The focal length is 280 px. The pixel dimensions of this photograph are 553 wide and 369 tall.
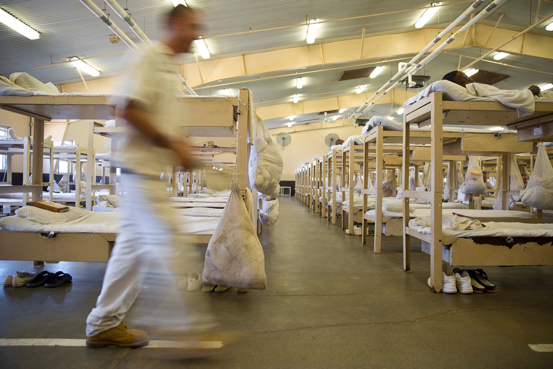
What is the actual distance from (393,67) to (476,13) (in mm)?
3902

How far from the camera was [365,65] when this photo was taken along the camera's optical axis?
34.0 ft

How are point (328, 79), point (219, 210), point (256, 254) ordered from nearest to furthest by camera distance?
1. point (256, 254)
2. point (219, 210)
3. point (328, 79)

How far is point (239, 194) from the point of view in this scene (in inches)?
79.4

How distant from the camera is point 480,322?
5.66 ft

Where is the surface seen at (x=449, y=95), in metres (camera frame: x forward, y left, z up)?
(2.32, -1.43, 0.73)

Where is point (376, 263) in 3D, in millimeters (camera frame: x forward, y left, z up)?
(3076, -1094, -861)

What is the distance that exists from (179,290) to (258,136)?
6.47ft

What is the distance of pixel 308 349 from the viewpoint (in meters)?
1.41

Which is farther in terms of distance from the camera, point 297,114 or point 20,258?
point 297,114

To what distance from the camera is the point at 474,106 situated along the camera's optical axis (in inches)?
91.1

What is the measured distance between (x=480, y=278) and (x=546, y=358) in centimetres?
106

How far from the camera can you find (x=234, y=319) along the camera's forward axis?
172cm

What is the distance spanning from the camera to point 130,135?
1359 millimetres

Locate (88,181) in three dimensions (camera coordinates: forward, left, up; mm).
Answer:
(4371, 2926, 51)

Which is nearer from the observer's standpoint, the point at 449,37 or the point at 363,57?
the point at 449,37

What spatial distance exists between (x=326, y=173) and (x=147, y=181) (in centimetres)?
607

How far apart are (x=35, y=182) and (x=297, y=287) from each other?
2777mm

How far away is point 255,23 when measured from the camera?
6.56 m

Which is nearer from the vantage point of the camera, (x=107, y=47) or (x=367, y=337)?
(x=367, y=337)

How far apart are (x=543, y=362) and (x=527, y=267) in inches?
90.7

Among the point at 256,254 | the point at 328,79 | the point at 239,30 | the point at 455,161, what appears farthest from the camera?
the point at 328,79

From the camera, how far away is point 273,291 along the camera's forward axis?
7.29 ft
